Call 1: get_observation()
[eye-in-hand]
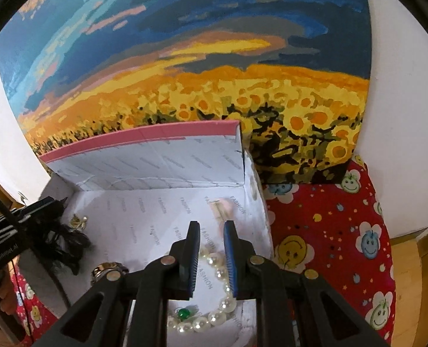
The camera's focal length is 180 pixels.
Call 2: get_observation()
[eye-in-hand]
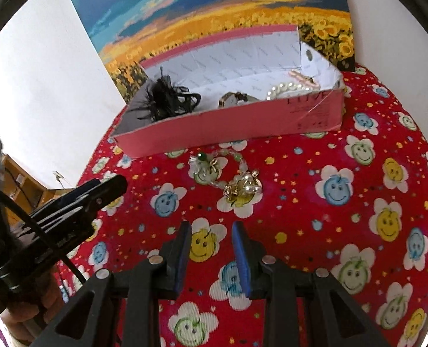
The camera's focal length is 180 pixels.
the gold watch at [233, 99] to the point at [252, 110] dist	6.8 centimetres
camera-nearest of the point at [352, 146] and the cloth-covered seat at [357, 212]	the cloth-covered seat at [357, 212]
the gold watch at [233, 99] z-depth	21.0 centimetres
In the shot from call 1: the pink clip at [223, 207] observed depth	17.1 centimetres
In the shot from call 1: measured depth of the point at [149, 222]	17.4 centimetres
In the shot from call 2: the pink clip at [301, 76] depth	21.9 centimetres
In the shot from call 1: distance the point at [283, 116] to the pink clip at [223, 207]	9.9 centimetres
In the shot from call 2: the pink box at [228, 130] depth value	17.8 centimetres
